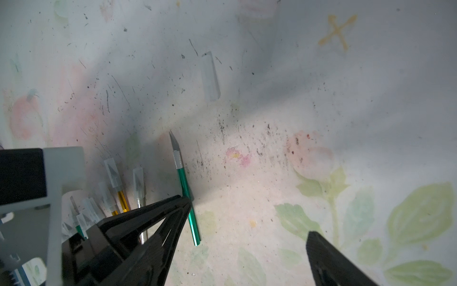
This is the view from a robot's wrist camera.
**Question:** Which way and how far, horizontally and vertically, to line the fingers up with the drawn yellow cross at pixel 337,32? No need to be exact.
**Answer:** right: 0.08 m and up: 0.11 m

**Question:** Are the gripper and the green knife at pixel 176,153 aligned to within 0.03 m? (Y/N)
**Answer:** N

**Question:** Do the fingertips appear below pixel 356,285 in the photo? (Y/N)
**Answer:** N

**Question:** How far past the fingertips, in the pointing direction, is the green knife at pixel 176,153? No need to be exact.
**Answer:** 0.11 m

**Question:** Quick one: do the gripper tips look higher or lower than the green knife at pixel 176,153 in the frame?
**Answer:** lower

